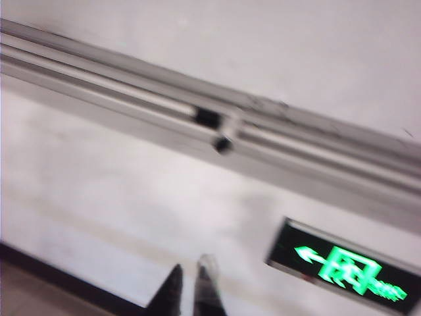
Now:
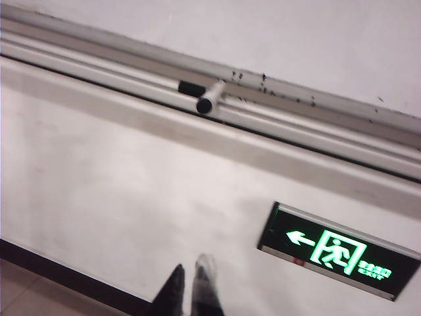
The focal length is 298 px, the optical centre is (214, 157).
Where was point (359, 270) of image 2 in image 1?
[372, 290]
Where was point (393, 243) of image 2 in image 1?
[406, 263]
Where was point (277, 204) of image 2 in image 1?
[287, 220]
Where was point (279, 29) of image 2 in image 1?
[302, 58]
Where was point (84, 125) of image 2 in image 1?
[93, 135]
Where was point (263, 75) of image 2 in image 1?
[283, 103]
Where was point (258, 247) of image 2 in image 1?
[266, 262]
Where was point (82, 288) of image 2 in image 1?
[87, 296]
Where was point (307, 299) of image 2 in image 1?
out of view
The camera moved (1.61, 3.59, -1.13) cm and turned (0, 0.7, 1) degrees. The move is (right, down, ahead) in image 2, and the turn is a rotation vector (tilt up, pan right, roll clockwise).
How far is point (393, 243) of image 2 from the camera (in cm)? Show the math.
In image 1: (406, 263)
Lens distortion: small
Corrected for the turn = (406, 263) rotated by (0, -0.7, -1) degrees = (403, 259)
Disparity in y = 259 - 243 = 16 px
Pixels from centre = 259 - 157 = 102 px
Depth = (focal length · move down - pixels from centre · move ahead) / disparity = (298 · 3.59 - 102 · (-1.13)) / 16 = (1069.82 - (-115.26)) / 16 = 1185.08 / 16 = 74.1 cm
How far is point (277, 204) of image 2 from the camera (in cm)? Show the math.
In image 1: (287, 220)
Lens distortion: small
Corrected for the turn = (287, 220) rotated by (0, -0.7, -1) degrees = (284, 219)
Disparity in y = 219 - 204 = 15 px
Pixels from centre = 219 - 157 = 62 px
Depth = (focal length · move down - pixels from centre · move ahead) / disparity = (298 · 3.59 - 62 · (-1.13)) / 15 = (1069.82 - (-70.06)) / 15 = 1139.88 / 15 = 76.0 cm
